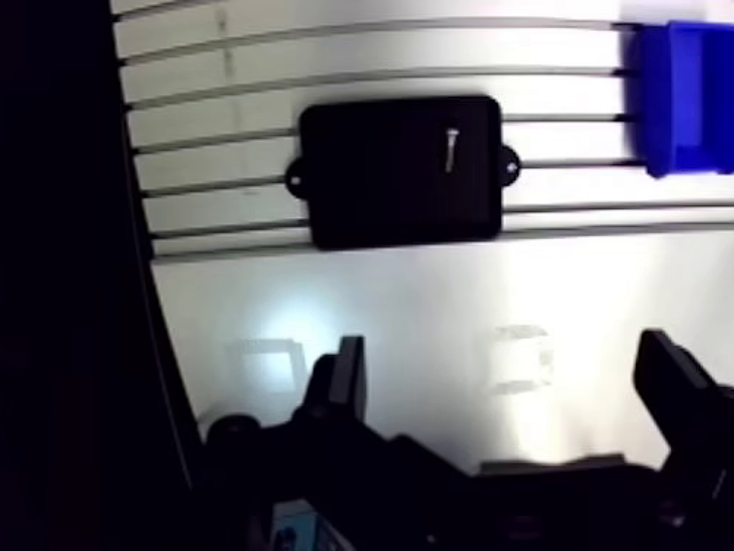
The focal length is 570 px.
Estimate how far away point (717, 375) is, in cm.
68.9
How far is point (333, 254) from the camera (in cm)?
60.2
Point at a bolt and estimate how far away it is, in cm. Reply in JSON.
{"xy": [451, 144], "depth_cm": 55.1}
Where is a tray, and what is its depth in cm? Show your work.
Position in the image: (371, 198)
Edge pixels: (284, 179), (520, 164)
Size in pixels = sqrt((520 - 284)^2 + (179 - 164)^2) = 236 px
Physical size ≈ 24.3 cm
Distance = focal length * physical size / size in pixels = 570 * 24.3 / 236 = 58.7 cm
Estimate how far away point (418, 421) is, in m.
0.711
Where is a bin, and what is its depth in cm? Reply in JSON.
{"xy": [693, 90], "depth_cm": 53.7}
